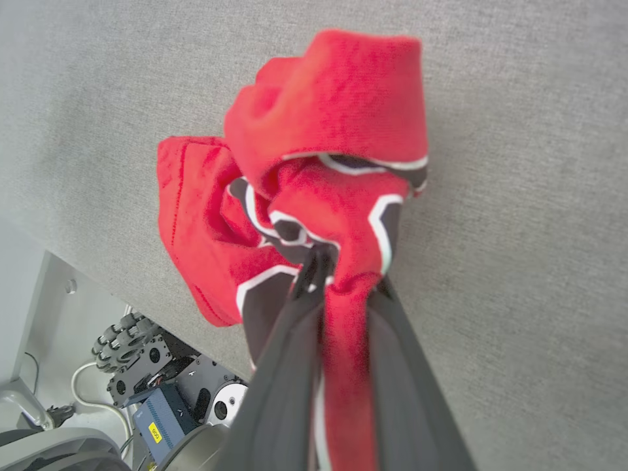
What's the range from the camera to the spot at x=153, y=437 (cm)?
46.2 centimeters

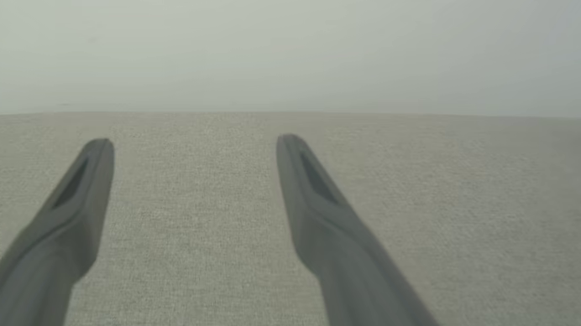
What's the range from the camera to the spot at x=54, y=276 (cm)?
6.6 centimeters

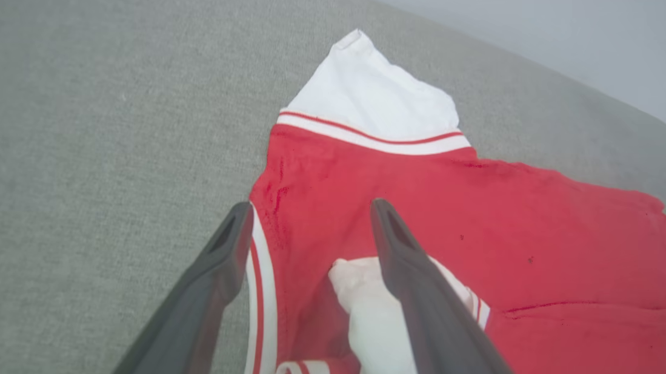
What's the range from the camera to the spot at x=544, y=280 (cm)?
23.8 centimeters

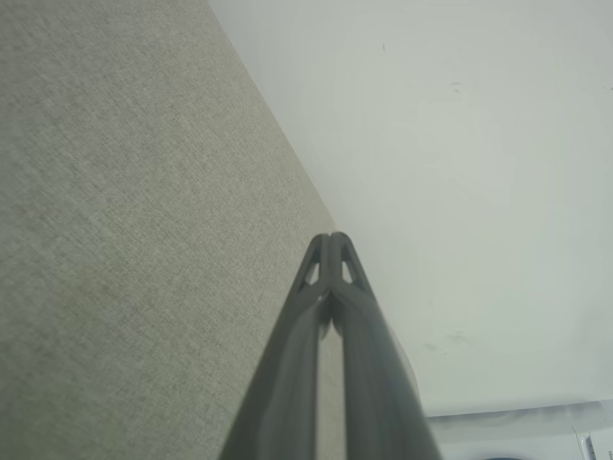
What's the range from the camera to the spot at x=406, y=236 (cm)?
69.9 centimeters

